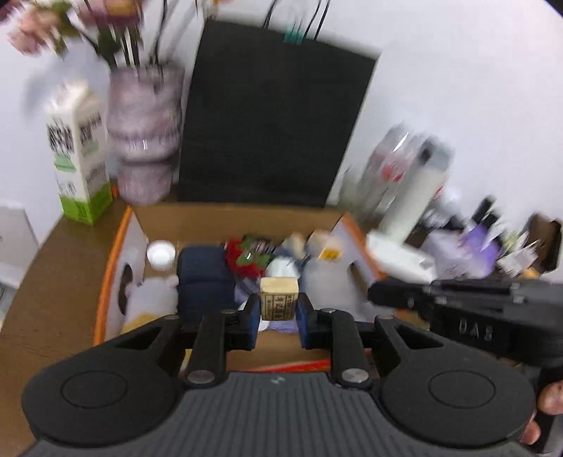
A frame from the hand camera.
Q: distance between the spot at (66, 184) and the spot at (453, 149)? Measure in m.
0.782 meters

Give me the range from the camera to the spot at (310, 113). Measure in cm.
35.4 centimeters

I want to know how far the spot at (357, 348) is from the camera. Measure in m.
0.073 meters

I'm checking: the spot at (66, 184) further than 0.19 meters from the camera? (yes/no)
Yes

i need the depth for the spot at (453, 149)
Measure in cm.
50.2 centimeters

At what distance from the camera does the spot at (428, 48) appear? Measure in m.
0.352 meters

